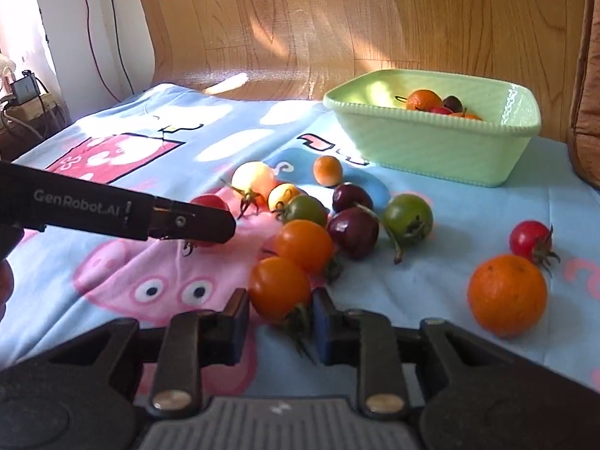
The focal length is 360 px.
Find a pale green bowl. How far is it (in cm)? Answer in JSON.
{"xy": [437, 143], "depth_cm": 23.2}
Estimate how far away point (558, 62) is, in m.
0.280
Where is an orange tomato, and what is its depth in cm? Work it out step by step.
Location: (279, 286)
Opposite edges: (258, 262), (294, 309)
Size in the image = sqrt((294 - 258)^2 + (309 - 262)^2) = 59 px
Actual size: about 2.4 cm
Depth = focal length * actual size / size in the image = 360 * 2.4 / 59 = 14.6 cm
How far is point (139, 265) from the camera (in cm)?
21.9
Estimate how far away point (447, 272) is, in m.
0.173
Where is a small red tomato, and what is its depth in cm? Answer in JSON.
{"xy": [528, 239], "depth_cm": 15.6}
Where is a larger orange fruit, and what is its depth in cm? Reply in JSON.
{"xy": [506, 295], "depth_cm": 12.3}
